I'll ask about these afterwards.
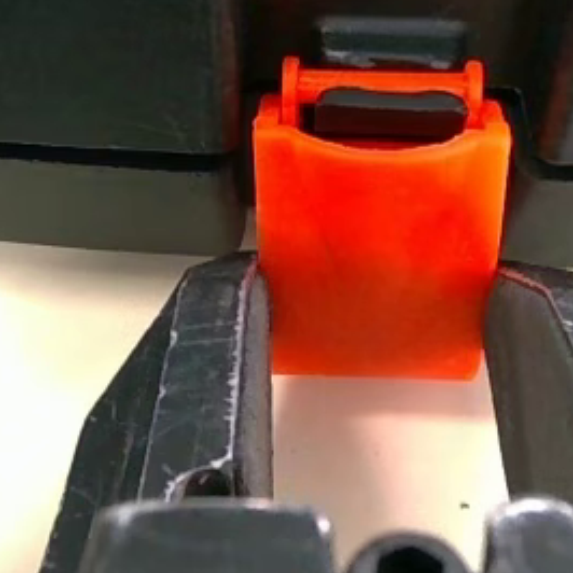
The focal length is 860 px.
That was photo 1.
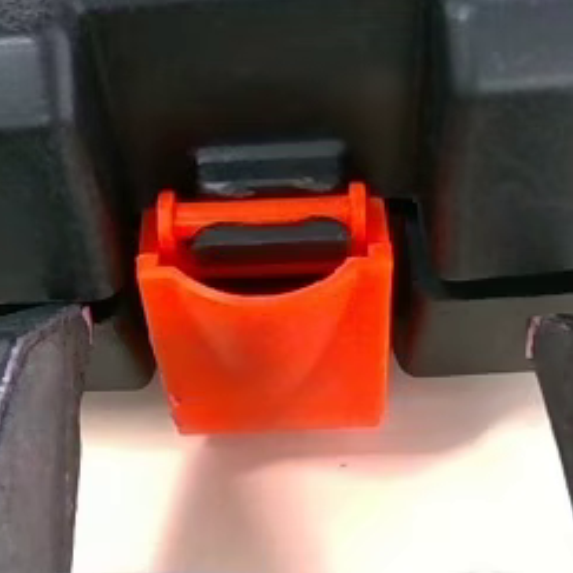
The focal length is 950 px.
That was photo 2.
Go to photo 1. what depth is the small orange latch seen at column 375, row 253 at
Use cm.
9.8
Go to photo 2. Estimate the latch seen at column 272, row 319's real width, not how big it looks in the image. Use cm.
2.7
